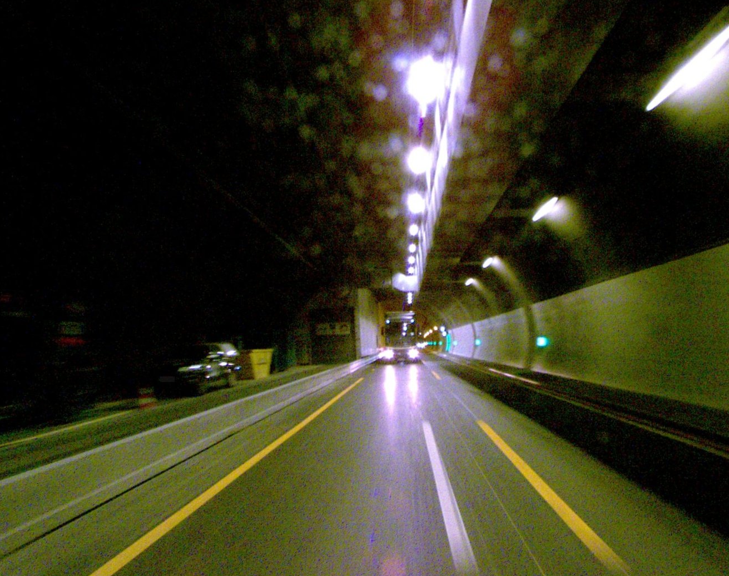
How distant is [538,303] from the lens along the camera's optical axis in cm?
2140

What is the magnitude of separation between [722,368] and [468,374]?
15.1 m

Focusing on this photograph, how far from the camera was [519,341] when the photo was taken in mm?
26141

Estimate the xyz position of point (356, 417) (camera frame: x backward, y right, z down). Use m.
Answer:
(-11.22, -0.18, 2.94)

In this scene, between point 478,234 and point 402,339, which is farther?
point 402,339

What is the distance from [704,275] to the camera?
31.1 feet

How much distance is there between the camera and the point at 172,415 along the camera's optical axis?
13.2m

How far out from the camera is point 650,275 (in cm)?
1145

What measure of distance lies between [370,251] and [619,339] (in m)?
24.0

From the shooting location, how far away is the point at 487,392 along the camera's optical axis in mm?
15310

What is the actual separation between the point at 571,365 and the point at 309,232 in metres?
15.8

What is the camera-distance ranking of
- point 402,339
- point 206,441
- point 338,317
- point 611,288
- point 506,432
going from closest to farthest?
point 206,441 → point 506,432 → point 611,288 → point 402,339 → point 338,317

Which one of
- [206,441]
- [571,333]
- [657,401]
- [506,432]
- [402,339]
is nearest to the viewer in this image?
[206,441]

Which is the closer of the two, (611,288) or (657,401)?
(657,401)

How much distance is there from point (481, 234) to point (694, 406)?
13.2m

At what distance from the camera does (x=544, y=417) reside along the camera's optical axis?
10102 mm

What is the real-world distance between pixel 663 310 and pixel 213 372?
14355mm

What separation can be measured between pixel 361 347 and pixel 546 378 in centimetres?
2723

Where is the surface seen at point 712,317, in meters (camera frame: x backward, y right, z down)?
(-9.38, 6.77, 0.55)

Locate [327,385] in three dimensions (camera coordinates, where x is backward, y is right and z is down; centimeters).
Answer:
(-1950, -141, 378)

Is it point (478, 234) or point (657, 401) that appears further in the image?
point (478, 234)

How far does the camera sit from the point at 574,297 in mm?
16930

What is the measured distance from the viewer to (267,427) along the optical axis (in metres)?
10.4
